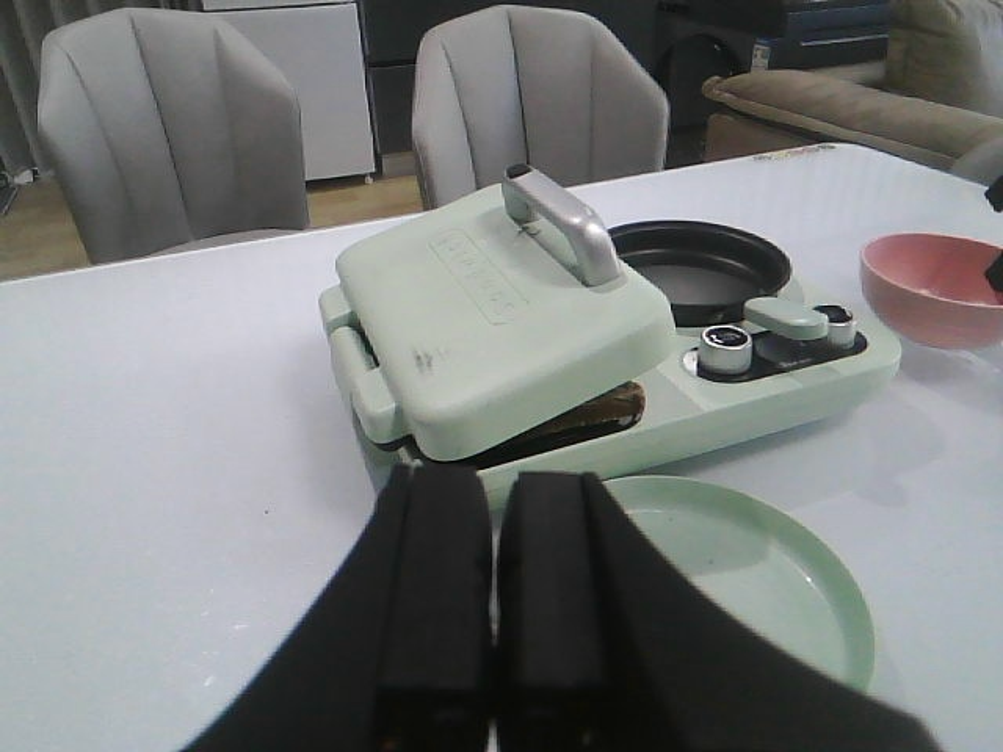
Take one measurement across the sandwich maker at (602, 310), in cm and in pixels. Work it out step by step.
True span ≈ 17.5 cm
Opposite edges: (569, 193), (647, 467)
Apparent span = √((647 - 569)² + (467 - 193)²) = 285 px
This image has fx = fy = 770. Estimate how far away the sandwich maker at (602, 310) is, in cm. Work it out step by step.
Depth = focal length · true span / apparent span = 770 · 17.5 / 285 = 47.3 cm
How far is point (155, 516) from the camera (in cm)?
48.7
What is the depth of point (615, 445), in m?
0.450
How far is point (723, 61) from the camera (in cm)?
214.2
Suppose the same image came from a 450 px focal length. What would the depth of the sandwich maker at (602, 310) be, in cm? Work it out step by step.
Depth = focal length · true span / apparent span = 450 · 17.5 / 285 = 27.6 cm
